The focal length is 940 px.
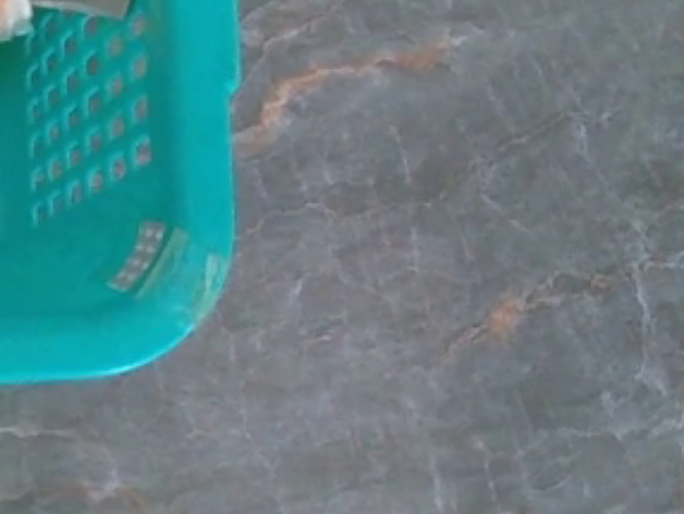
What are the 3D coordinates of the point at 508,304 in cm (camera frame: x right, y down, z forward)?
(5.9, 1.8, 35.9)

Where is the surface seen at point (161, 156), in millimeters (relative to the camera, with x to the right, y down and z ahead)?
(-40, -22, 209)

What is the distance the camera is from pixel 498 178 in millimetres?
367

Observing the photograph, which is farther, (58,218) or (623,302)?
(623,302)

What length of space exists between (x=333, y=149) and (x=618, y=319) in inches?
5.09

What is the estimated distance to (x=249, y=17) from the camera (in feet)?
1.099

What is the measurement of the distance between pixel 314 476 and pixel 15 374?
0.509ft

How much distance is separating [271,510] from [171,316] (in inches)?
5.24

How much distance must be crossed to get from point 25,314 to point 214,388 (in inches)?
4.98

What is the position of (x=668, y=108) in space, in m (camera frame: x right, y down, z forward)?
(0.128, -0.059, 0.406)

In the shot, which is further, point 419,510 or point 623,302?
point 623,302

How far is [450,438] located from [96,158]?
0.554 ft

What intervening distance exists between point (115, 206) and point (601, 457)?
0.728ft

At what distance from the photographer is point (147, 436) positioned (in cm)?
29.3

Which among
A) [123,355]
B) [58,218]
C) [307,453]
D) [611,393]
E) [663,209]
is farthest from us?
[663,209]

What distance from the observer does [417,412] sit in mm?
335

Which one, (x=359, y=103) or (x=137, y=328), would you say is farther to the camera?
(x=359, y=103)

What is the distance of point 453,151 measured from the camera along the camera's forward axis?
0.360 metres

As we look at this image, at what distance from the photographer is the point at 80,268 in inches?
9.01

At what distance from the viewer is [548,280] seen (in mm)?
368

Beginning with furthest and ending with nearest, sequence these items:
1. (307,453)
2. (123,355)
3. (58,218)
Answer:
1. (307,453)
2. (58,218)
3. (123,355)

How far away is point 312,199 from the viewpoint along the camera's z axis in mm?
333

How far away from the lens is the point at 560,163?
38.0 cm
